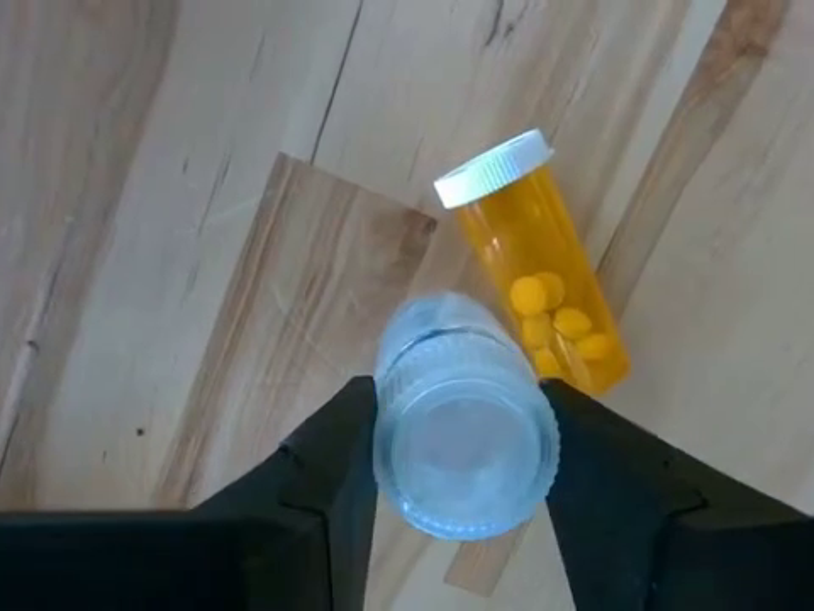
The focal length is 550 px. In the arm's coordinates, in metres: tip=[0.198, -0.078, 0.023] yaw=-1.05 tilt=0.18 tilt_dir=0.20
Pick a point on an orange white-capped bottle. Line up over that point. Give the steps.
Orange white-capped bottle: at (540, 279)
Going straight down, the gripper lands at: (468, 406)
Error right in the image ≈ 0.020 m
Error up in the image ≈ 0.022 m
Image right, in the arm's axes = (cos(yaw), sin(yaw)) = (cos(-1.05), sin(-1.05)) = (0.498, -0.867)
Image up, in the arm's axes = (-sin(yaw), cos(yaw)) = (0.867, 0.498)
Move = error right × image right + error up × image up = 0.020 × (0.498, -0.867) + 0.022 × (0.867, 0.498) = (0.029, -0.006) m
Target = tip + move = (0.198, -0.078) + (0.029, -0.006) = (0.227, -0.084) m
Distance to move = √(0.029² + (-0.006)²) = 0.030 m
Lined up before moving (within 0.02 m)? 0.030 ≥ 0.02, so no
